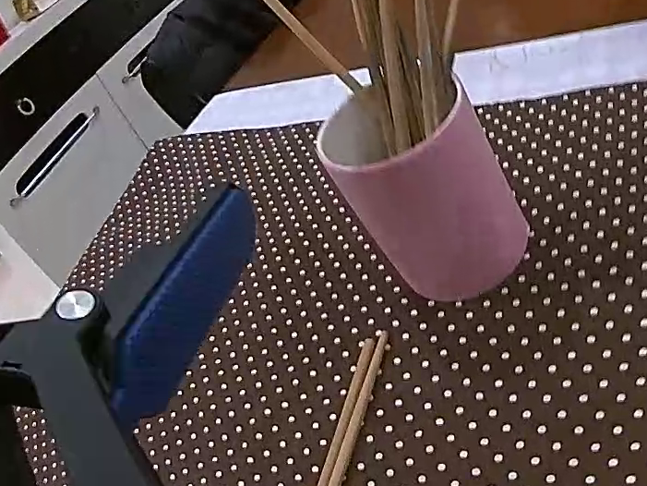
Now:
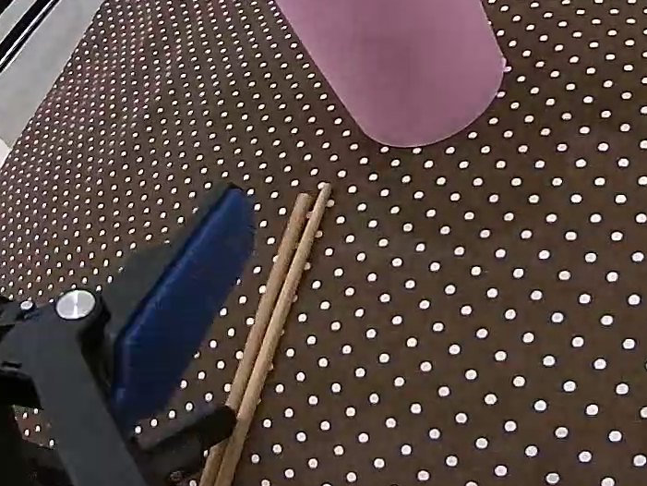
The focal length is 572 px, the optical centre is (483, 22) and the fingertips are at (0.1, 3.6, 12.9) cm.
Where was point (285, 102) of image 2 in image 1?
[339, 260]
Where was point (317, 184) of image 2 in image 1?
[375, 331]
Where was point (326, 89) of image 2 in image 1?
[375, 250]
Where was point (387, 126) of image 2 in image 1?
[432, 284]
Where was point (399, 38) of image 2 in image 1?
[443, 221]
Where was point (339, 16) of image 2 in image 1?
[395, 207]
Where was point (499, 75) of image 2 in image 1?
[525, 239]
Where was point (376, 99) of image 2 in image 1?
[422, 264]
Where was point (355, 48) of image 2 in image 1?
[408, 229]
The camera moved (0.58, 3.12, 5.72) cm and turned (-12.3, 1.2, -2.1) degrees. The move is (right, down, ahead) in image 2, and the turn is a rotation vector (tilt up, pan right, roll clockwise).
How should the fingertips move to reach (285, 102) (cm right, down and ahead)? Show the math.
Match in image 1: (339, 260)
Lens distortion: too large to triangulate
Estimated depth ≈ 30.9 cm
Right of the camera ≈ -11.2 cm
Down from the camera ≈ 4.5 cm
From the fingertips = (right, down, depth) - fingertips = (-11.2, 4.5, 30.9) - (0.1, 3.6, 12.9) = (-11.3, 0.9, 18.0) cm
Between the fingers? no
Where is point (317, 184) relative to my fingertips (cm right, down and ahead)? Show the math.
Match in image 1: (375, 331)
Lens distortion: too large to triangulate
Estimated depth ≈ 25.6 cm
Right of the camera ≈ -7.9 cm
Down from the camera ≈ 7.7 cm
From the fingertips = (right, down, depth) - fingertips = (-7.9, 7.7, 25.6) - (0.1, 3.6, 12.9) = (-8.0, 4.1, 12.7) cm
Between the fingers? no
